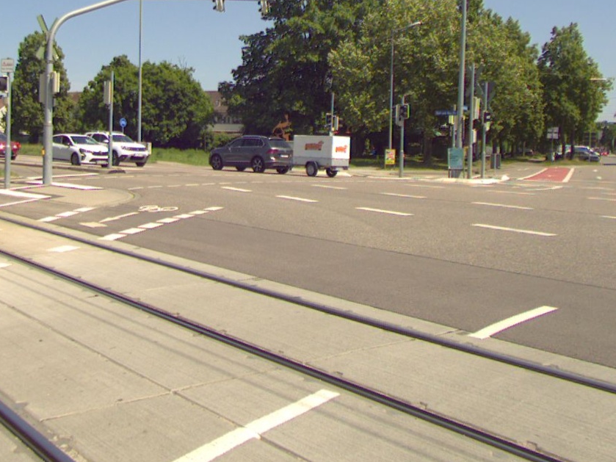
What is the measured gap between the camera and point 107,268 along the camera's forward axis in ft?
26.4

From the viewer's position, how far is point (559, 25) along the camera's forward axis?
3290 inches

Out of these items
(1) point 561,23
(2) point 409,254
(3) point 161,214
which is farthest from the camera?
(1) point 561,23

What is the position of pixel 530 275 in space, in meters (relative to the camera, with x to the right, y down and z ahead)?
(2.36, 0.43, 8.73)

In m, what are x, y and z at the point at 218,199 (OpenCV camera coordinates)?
(-2.00, -0.67, 16.33)

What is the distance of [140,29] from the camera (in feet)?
144

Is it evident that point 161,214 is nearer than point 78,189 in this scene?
Yes

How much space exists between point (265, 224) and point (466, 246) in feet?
10.8

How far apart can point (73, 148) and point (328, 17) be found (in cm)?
4053

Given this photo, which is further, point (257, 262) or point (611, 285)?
point (257, 262)

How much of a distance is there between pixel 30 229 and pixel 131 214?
8.34ft

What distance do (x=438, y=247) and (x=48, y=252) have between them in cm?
521

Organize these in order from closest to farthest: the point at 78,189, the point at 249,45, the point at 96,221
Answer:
the point at 96,221, the point at 78,189, the point at 249,45

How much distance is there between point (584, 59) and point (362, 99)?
42.3 m

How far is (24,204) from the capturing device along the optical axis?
14477 mm

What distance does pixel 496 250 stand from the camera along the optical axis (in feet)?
33.9

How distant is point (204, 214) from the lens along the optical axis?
1350 cm

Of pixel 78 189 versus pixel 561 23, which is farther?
pixel 561 23

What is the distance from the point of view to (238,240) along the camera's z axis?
10.6 meters

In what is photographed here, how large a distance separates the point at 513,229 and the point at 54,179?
49.1ft

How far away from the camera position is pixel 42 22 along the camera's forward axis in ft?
64.1

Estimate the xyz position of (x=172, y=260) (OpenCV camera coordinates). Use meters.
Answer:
(-1.68, 0.36, 8.97)

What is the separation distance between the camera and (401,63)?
48.5m
